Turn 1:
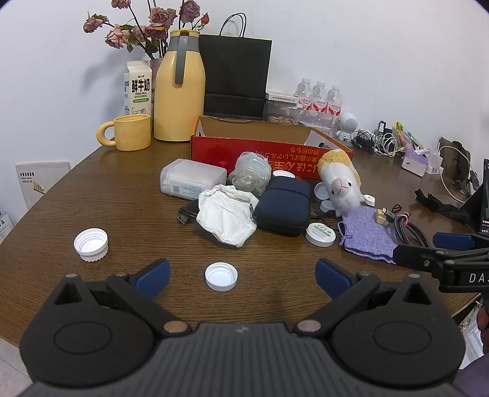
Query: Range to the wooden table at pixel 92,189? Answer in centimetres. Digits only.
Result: 32.4
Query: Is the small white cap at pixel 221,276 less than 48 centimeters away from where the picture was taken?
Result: yes
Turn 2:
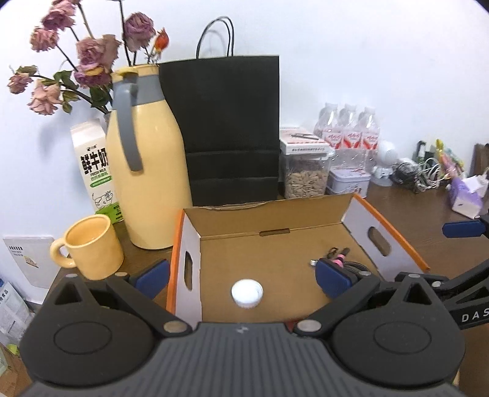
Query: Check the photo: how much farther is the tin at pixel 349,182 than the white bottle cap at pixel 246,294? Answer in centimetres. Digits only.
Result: 22.0
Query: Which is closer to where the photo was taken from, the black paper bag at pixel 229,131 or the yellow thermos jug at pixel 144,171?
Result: yellow thermos jug
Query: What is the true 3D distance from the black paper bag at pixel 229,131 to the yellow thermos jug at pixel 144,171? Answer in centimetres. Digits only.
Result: 20.6
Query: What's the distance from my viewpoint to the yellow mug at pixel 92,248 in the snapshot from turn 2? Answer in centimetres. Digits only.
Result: 28.8
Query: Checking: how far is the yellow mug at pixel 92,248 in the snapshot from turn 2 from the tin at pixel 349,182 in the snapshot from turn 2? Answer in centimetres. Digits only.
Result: 54.3
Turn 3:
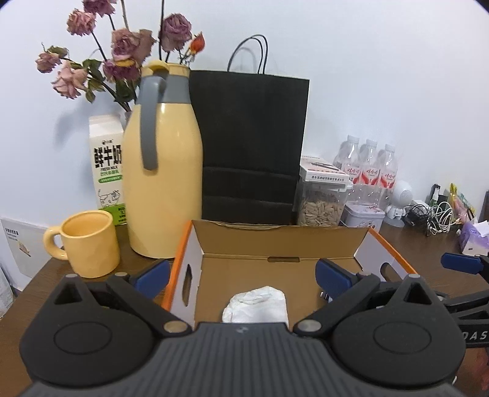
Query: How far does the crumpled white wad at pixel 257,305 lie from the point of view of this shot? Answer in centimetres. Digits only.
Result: 25.9
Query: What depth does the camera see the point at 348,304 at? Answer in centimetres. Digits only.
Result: 6.9
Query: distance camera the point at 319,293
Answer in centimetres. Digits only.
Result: 31.5
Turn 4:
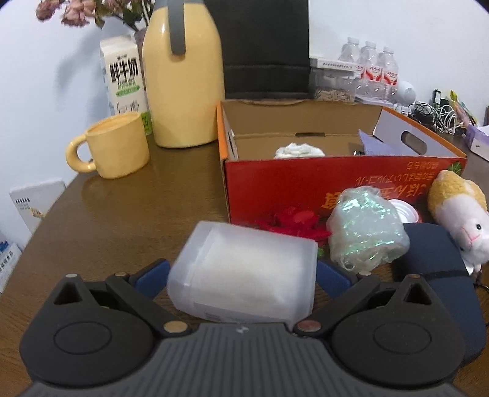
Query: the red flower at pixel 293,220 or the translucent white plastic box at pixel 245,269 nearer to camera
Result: translucent white plastic box
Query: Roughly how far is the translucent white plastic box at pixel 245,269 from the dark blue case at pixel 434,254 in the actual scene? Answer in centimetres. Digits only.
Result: 15.2
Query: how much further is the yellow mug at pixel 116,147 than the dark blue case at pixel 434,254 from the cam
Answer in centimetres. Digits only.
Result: 14.6
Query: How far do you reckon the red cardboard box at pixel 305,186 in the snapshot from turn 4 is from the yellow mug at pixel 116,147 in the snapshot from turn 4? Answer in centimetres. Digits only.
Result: 25.6
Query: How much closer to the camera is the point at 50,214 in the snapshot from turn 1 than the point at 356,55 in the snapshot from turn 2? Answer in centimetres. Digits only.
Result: 21.9
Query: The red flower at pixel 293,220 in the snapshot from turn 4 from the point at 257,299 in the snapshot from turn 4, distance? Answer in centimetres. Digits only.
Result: 6.8
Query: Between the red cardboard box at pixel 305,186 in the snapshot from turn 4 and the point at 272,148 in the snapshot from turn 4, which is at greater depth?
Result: point at 272,148 in the snapshot from turn 4
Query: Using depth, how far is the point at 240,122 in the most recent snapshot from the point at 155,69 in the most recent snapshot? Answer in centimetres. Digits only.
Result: 16.7
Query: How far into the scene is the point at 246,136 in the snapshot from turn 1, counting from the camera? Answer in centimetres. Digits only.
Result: 60.6
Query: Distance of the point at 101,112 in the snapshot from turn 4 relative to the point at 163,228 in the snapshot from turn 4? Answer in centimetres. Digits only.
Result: 54.7
